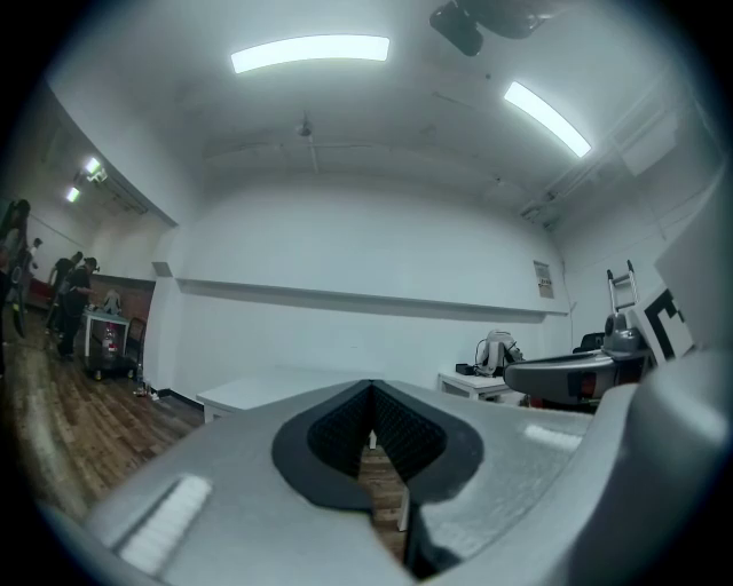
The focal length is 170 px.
What's the 3D distance the point at column 363, row 334 to the table at column 258, row 394, in feet? 3.4 ft
Camera distance of the point at column 228, row 285, in feet? 5.0 ft
Which one is closer to the lens, the table at column 258, row 394 or the point at column 407, row 239, in this image? The table at column 258, row 394
